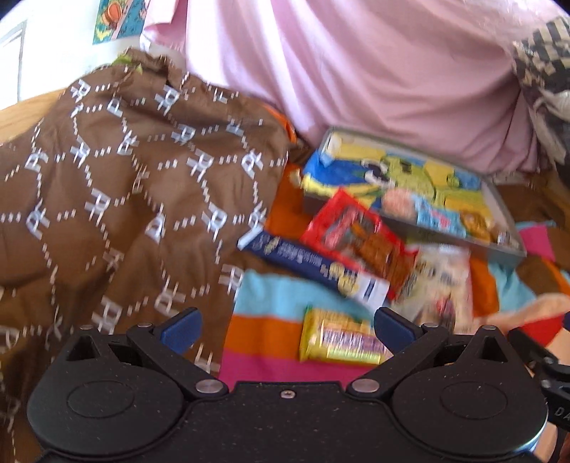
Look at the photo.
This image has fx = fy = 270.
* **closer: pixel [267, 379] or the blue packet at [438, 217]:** pixel [267, 379]
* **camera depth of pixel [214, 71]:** 42.9 centimeters
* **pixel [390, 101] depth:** 44.3 centimeters
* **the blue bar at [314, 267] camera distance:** 28.5 centimeters
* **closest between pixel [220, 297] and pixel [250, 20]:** pixel [220, 297]
